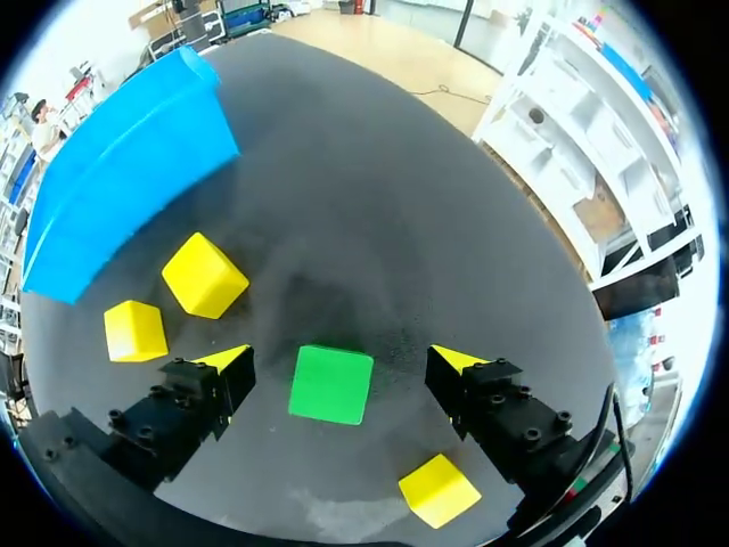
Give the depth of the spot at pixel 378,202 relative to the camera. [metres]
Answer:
0.138 m
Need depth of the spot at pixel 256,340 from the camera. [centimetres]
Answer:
11.2 cm
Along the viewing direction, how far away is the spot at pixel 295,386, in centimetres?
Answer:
8.1 cm
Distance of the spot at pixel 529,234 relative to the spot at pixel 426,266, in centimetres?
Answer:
8.7 cm
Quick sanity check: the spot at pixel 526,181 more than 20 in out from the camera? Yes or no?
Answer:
Yes
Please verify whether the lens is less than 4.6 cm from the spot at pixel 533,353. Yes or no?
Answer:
No
